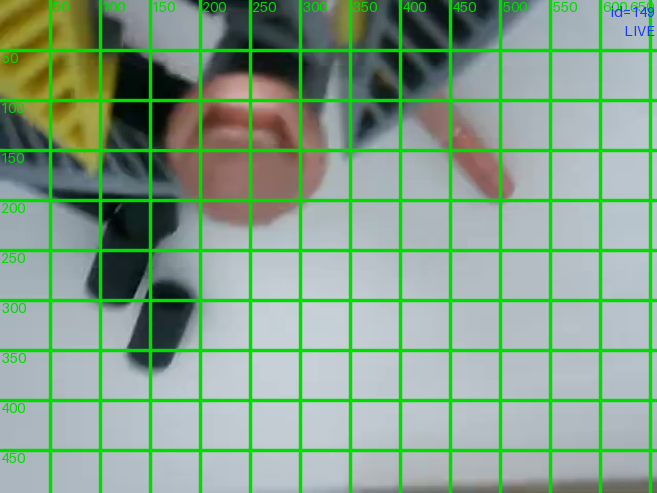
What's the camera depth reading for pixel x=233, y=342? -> Approx. 0.318 meters.
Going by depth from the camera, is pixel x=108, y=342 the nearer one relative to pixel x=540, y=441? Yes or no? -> No.
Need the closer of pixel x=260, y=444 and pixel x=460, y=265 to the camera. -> Pixel x=260, y=444.
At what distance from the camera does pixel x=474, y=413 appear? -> Approx. 0.276 meters.
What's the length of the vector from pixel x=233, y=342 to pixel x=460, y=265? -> Approx. 0.175 meters.
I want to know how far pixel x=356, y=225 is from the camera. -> Approx. 0.364 meters.
